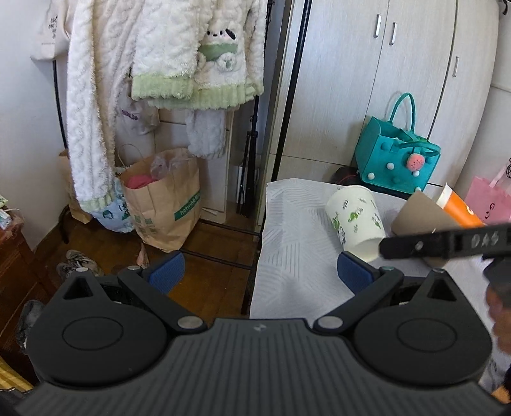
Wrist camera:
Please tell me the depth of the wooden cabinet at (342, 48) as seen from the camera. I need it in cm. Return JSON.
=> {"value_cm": 69.2}
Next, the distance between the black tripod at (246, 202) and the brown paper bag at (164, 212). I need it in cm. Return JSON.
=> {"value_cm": 61.4}
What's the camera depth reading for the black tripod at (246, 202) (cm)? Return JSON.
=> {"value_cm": 136.5}
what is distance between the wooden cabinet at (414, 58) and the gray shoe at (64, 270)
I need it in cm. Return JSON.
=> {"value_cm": 171.8}
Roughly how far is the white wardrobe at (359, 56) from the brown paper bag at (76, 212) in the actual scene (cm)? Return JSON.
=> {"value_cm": 139.8}
